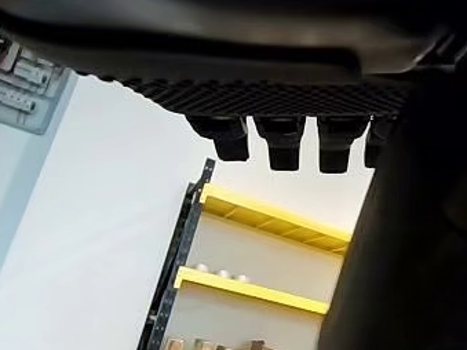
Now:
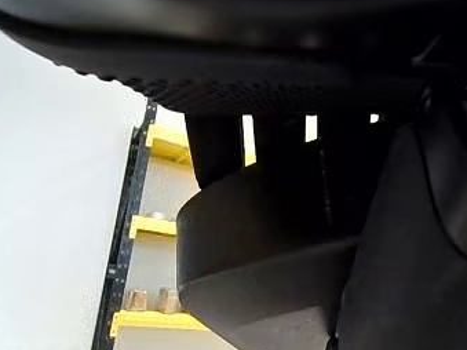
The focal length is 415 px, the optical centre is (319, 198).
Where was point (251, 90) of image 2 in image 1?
on the gripper
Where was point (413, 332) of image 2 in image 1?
on the gripper
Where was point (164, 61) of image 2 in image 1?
on the gripper
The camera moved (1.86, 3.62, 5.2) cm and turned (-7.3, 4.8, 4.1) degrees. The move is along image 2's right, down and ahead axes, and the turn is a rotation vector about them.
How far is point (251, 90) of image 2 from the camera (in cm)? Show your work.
In image 1: it moves with the camera, so can't triangulate
Estimated depth ≈ 7.0 cm
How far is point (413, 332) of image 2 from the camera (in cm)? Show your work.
In image 1: it moves with the camera, so can't triangulate
Estimated depth ≈ 6.9 cm
